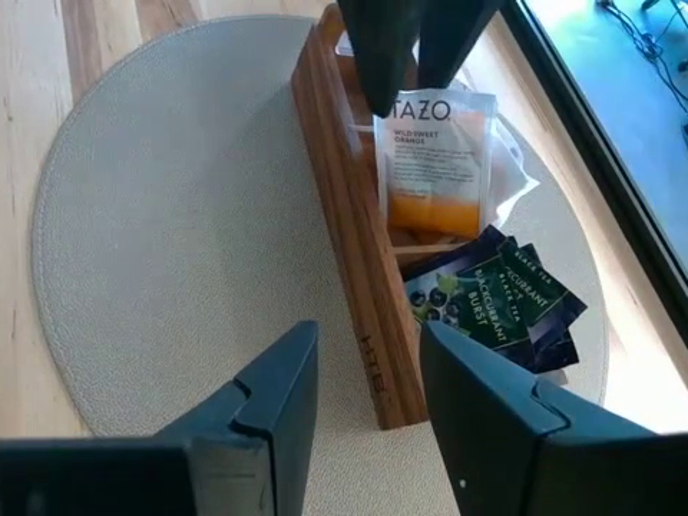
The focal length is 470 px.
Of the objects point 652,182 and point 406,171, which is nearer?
point 406,171

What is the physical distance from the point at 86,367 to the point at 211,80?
19.3 centimetres

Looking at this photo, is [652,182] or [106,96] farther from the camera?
[652,182]

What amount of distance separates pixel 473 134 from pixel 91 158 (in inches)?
8.09

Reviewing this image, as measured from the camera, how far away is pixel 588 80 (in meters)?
2.36

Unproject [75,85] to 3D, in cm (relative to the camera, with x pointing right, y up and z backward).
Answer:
(-15.4, 9.9, -26.0)

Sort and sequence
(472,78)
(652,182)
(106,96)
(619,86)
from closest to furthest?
(106,96) → (472,78) → (652,182) → (619,86)

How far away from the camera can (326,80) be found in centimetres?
27.8

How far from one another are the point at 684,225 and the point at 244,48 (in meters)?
2.44

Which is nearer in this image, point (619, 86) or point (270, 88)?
point (270, 88)

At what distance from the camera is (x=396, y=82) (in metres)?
0.21

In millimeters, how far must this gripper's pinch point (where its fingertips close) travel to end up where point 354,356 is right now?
153

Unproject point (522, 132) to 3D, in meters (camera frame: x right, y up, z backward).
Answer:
(0.159, 0.112, -0.413)

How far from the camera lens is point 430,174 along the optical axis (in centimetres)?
25.3

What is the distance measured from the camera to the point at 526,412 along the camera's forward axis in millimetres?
64

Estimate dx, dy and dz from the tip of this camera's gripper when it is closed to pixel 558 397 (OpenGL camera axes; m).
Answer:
(0.024, -0.002, 0.040)

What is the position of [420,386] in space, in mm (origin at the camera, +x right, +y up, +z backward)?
(34, -58, -208)

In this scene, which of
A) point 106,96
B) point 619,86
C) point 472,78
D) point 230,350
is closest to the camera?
point 230,350

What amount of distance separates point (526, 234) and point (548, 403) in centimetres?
31.2

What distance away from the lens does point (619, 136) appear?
2.25 m

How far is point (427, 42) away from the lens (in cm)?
23.7

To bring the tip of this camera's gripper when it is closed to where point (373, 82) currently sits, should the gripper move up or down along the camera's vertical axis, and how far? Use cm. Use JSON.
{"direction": "up", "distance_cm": 10.0}

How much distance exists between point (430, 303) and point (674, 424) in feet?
0.77

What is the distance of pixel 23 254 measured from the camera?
0.21 m

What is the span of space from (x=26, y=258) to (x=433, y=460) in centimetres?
22.9

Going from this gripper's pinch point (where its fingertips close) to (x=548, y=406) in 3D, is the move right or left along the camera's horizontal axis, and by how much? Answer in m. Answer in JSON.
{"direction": "right", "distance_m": 0.021}

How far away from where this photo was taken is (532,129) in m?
0.42
